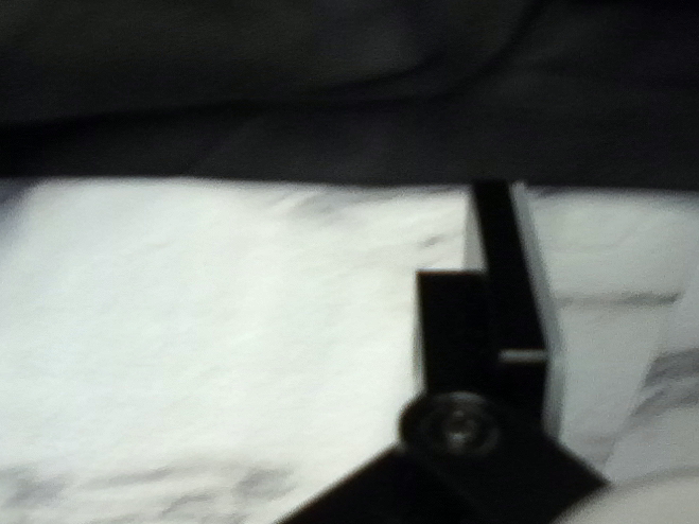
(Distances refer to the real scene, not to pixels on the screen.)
The estimated distance from the spot at (x=125, y=16) to the spot at (x=581, y=45) is 11.0 cm.
Of the spot at (x=570, y=286) and the spot at (x=52, y=217), the camera is closer to the spot at (x=52, y=217).
The z-distance from the camera to the spot at (x=383, y=331) is 30.5 cm.
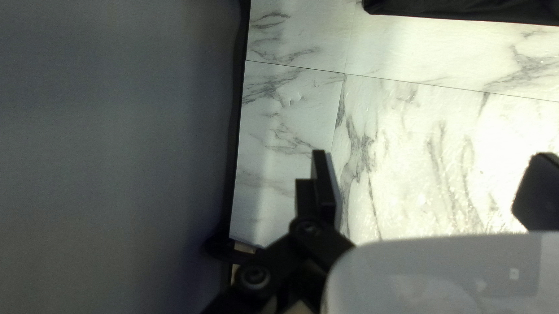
The estimated distance from the spot at (x=250, y=201) to the shirt seen at (x=474, y=4) is 41.7 cm.
Of the spot at (x=269, y=156) and the shirt seen at (x=474, y=4), the camera is closer to the shirt seen at (x=474, y=4).
The z-distance from the camera to the spot at (x=250, y=201) is 57.3 cm.
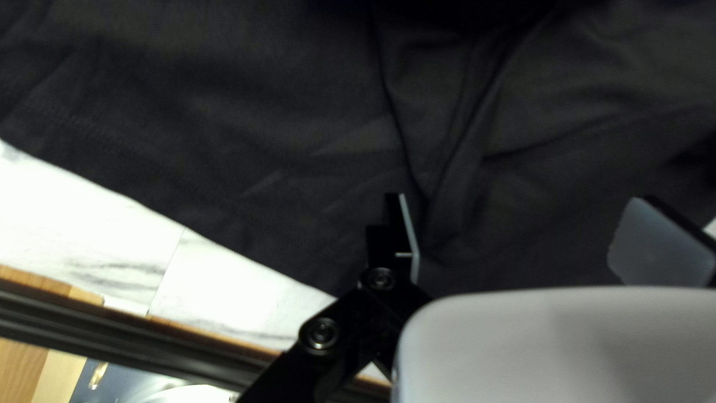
The estimated distance from the creased t-shirt seen at (x=223, y=126) to the spot at (x=560, y=53) is 15.9 cm.
Of the spot at (x=328, y=222) and the creased t-shirt seen at (x=223, y=126), the camera is closer to the creased t-shirt seen at (x=223, y=126).
The z-distance from the camera to the spot at (x=560, y=53) is 18.1 cm.
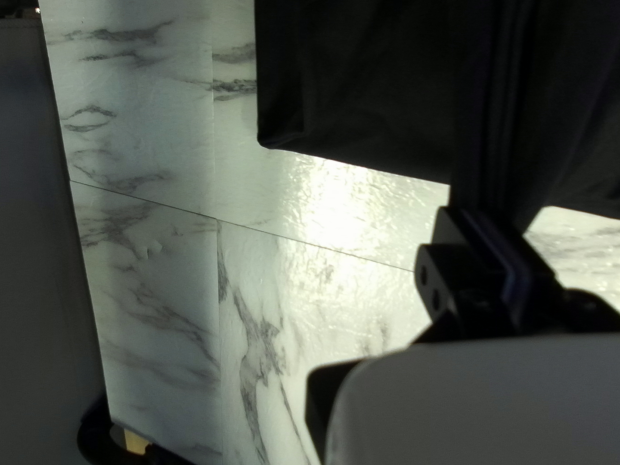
The estimated distance from the spot at (x=72, y=122) to the t-shirt seen at (x=367, y=95) is 25.3 cm.
Of the spot at (x=195, y=154) and the t-shirt seen at (x=367, y=95), the camera is closer to the t-shirt seen at (x=367, y=95).
The z-distance from the camera to the spot at (x=20, y=78) is 36.5 cm.
